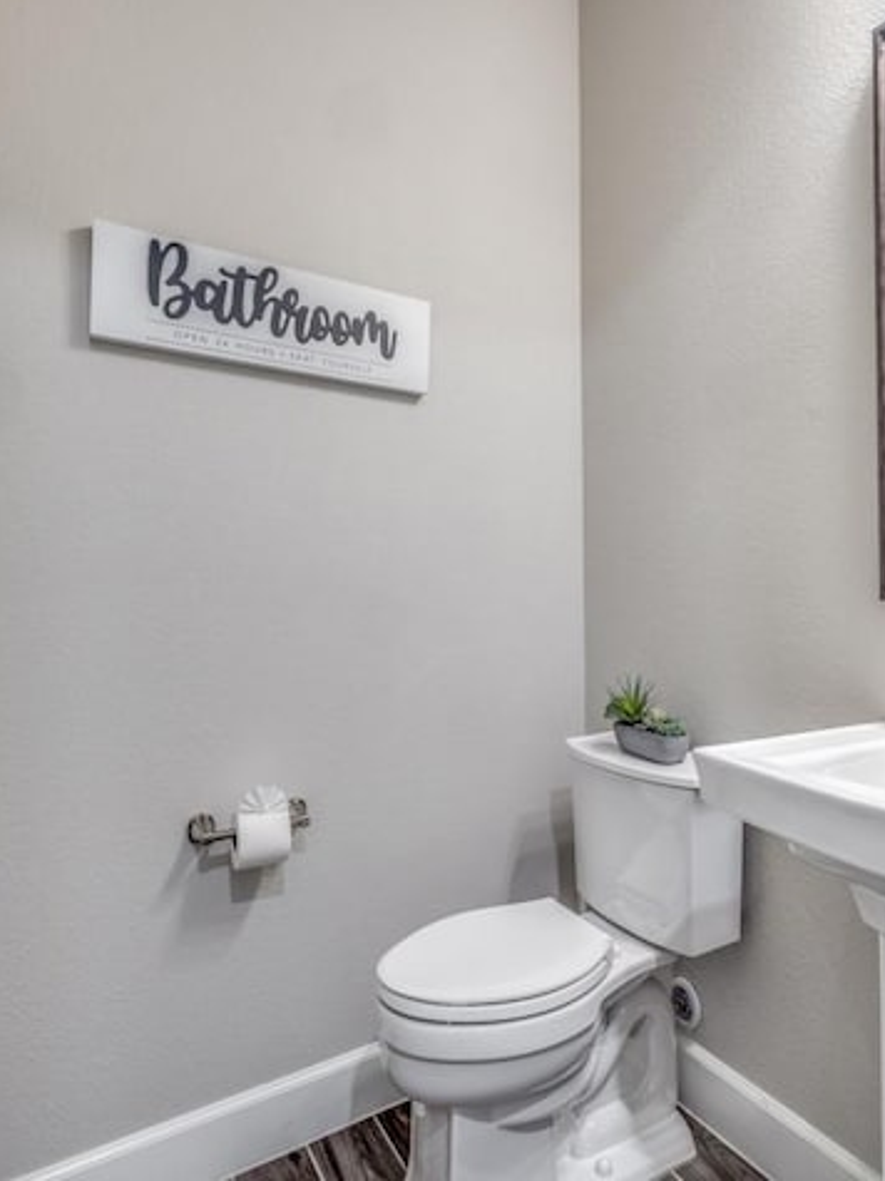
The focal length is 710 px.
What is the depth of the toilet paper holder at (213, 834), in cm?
133.0
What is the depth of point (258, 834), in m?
1.31
